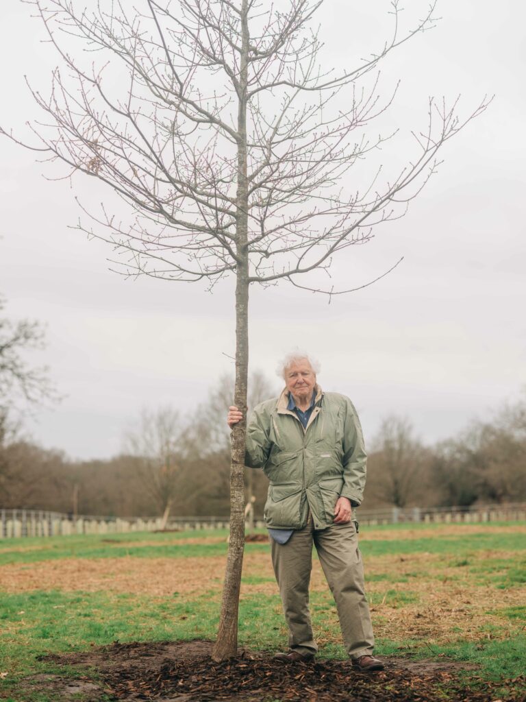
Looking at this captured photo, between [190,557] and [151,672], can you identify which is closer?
[151,672]

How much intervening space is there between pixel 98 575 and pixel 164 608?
4.67 metres

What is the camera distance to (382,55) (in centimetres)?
664

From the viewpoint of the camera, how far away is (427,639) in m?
6.93

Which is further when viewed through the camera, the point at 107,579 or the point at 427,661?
the point at 107,579

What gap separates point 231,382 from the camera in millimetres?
43156

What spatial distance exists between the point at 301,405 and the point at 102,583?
25.3ft

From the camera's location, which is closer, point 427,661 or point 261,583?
point 427,661

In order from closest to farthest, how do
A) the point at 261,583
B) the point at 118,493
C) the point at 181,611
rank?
the point at 181,611 → the point at 261,583 → the point at 118,493

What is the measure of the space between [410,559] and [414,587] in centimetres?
488

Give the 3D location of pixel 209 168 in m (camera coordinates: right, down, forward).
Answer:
(-0.42, -1.43, 6.02)

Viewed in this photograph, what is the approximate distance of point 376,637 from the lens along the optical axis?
718 cm

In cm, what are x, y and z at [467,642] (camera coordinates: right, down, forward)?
(177, 252, 664)

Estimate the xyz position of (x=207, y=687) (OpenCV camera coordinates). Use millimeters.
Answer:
(-370, 2261, 5148)

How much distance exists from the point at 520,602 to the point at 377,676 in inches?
167

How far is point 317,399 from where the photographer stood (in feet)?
19.9

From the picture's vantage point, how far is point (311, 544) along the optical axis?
5969mm

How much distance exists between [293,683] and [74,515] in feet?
154

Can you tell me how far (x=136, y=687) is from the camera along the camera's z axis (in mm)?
5320

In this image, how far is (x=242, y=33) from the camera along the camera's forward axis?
6531 mm

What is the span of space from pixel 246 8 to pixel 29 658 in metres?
5.75

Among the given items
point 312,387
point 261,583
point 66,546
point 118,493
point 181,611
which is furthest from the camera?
point 118,493

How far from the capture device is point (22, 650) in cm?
672
